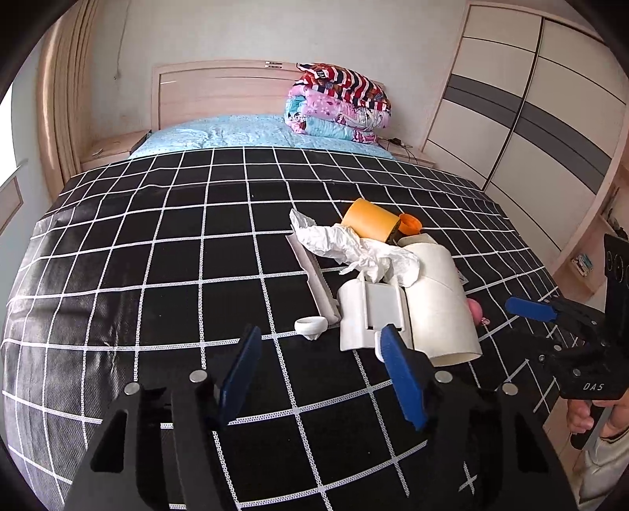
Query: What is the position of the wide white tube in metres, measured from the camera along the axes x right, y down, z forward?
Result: [0.087, 0.022, 0.159]
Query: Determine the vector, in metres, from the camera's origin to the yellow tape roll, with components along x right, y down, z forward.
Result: [0.040, -0.039, 0.193]
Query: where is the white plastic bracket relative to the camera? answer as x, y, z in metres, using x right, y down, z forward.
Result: [0.033, 0.031, 0.157]
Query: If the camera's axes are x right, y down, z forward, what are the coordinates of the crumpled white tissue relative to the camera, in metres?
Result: [0.025, -0.017, 0.183]
